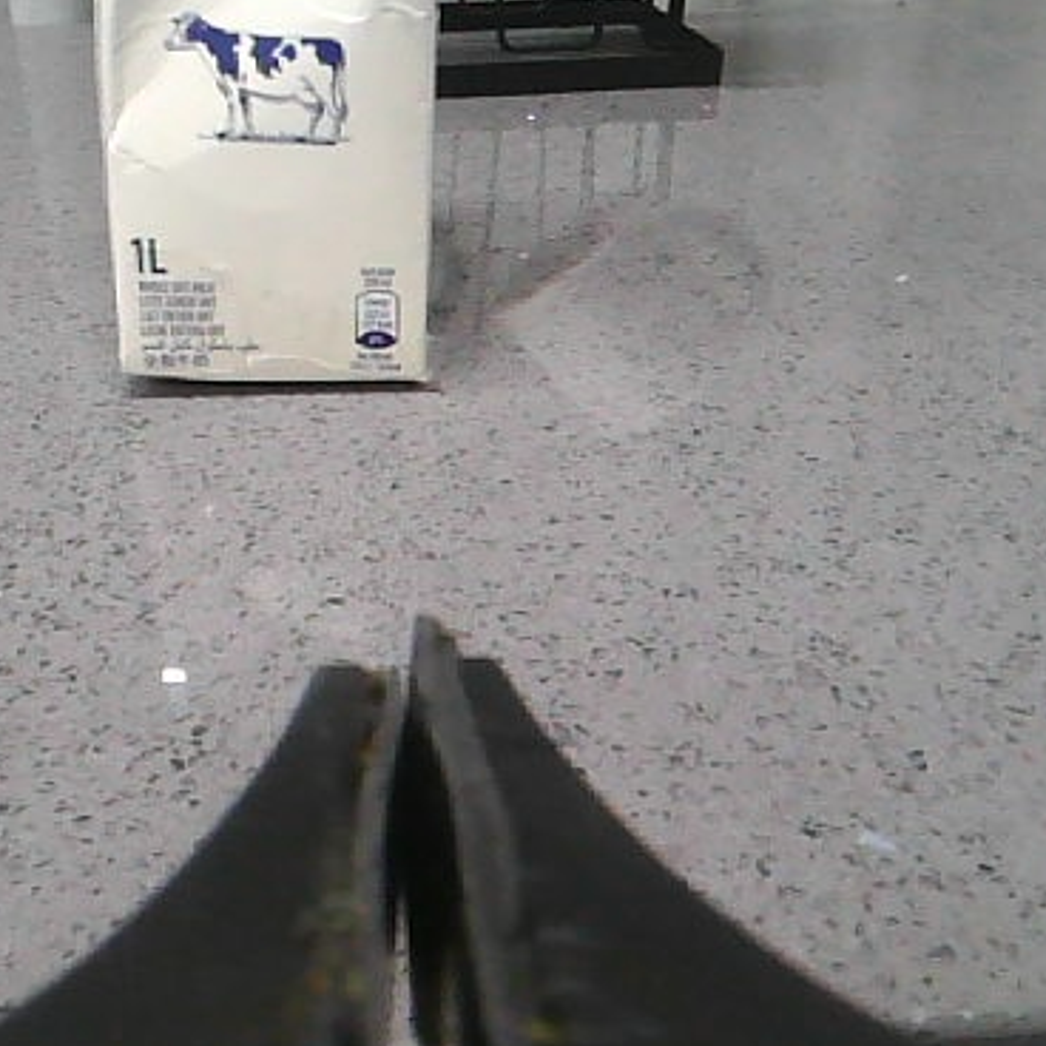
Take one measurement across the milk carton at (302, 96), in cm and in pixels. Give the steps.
Physical span ≈ 7.1 cm
Opposite edges: (100, 96), (430, 96)
Apparent span = 430 − 100 = 330 px
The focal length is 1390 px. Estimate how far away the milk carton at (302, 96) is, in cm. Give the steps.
Distance from the camera = focal length × physical span / apparent span = 1390 × 7.1 / 330 = 29.9 cm
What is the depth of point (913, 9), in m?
0.742
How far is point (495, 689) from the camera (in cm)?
11.3
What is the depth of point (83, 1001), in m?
0.067
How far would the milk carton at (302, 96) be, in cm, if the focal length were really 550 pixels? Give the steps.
Distance from the camera = focal length × physical span / apparent span = 550 × 7.1 / 330 = 11.8 cm
